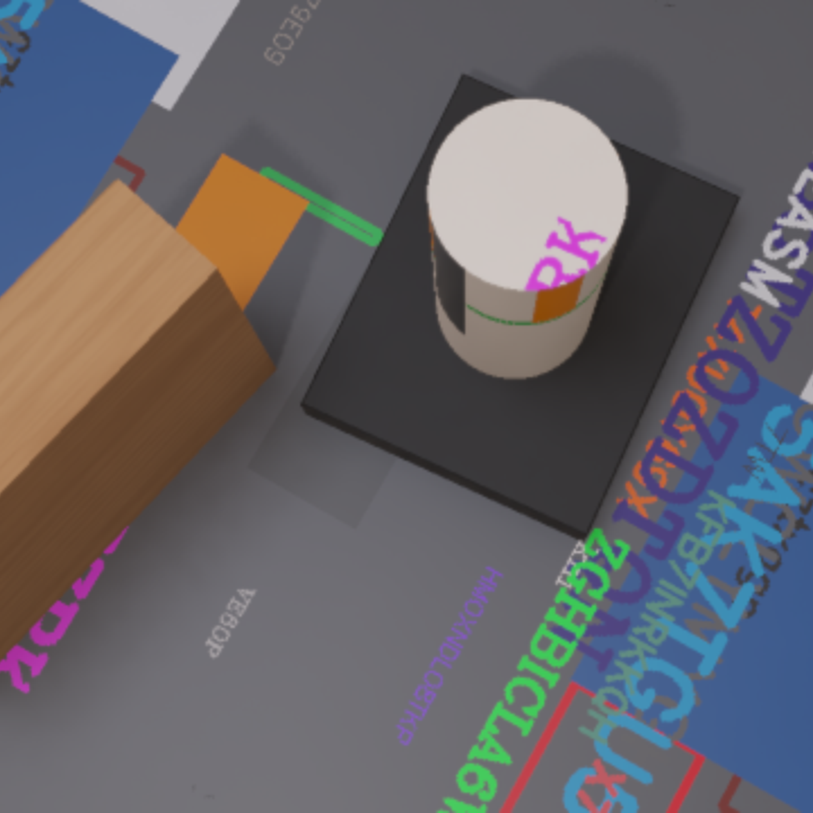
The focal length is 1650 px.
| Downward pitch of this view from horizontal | 80 degrees |
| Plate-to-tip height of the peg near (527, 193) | 3 inches |
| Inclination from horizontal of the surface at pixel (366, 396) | 0 degrees |
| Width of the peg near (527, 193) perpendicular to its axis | 1 inch |
